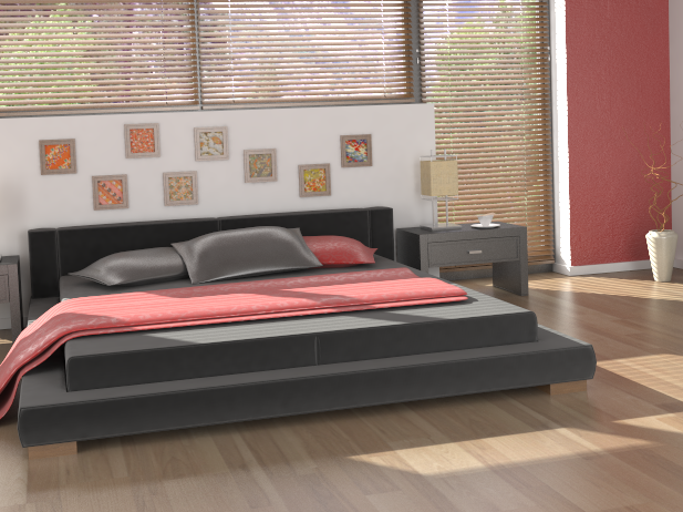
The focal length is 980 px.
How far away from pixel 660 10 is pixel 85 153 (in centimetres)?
399

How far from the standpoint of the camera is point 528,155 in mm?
6826

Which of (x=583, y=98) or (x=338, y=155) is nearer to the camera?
(x=338, y=155)

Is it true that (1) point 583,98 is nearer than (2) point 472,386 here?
No

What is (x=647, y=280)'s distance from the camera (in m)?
6.43

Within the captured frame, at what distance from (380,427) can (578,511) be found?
960mm

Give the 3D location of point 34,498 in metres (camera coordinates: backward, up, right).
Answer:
(-3.02, -0.73, -0.93)

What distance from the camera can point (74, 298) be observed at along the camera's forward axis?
456 centimetres

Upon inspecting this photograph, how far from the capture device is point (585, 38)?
658 centimetres

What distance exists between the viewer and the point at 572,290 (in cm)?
617

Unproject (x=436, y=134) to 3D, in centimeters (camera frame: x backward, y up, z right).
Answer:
(-661, 82, 64)

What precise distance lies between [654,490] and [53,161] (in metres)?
3.89

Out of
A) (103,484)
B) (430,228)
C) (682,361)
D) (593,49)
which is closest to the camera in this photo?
(103,484)

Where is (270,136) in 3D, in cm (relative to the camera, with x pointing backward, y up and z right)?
(-594, 73, -43)

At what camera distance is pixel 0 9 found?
565 cm

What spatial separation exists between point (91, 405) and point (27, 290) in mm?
2463

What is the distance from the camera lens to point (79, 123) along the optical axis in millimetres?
5604

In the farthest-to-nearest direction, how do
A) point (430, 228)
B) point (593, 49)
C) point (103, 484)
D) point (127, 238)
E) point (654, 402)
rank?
point (593, 49)
point (430, 228)
point (127, 238)
point (654, 402)
point (103, 484)

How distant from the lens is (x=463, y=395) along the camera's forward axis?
397cm

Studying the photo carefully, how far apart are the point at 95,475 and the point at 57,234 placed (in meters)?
2.58

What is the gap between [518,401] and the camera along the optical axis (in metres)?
3.85

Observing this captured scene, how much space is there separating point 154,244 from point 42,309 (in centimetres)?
78
